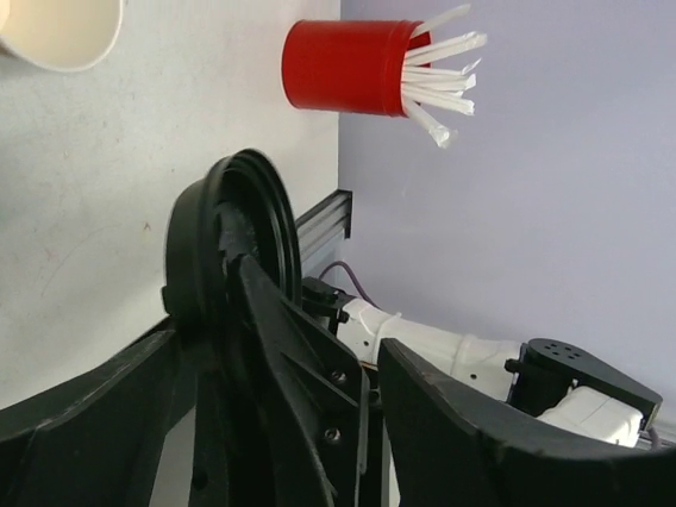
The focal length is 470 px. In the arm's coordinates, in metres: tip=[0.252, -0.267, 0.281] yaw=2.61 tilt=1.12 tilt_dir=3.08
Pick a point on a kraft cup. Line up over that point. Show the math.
Kraft cup: at (52, 35)
Going straight down, the gripper lands at: (246, 335)
Offset right in the image ≈ 0.092 m (as if seen from straight overhead; perspective puts the point's pixel left of the landing spot)
Offset up in the image ≈ 0.095 m
Image right, in the arm's axes = (cos(yaw), sin(yaw)) = (cos(2.61), sin(2.61)) = (-0.862, 0.507)
Image up, in the arm's axes = (-sin(yaw), cos(yaw)) = (-0.507, -0.862)
Move = offset right * image right + offset up * image up = 0.092 * (-0.862, 0.507) + 0.095 * (-0.507, -0.862) = (-0.127, -0.035) m
New position = tip + move = (0.252, -0.267) + (-0.127, -0.035) = (0.125, -0.302) m
Distance to move = sqrt((-0.127)^2 + (-0.035)^2) = 0.132 m
Lined up before the move (within 0.02 m)? 0.132 >= 0.02, so no
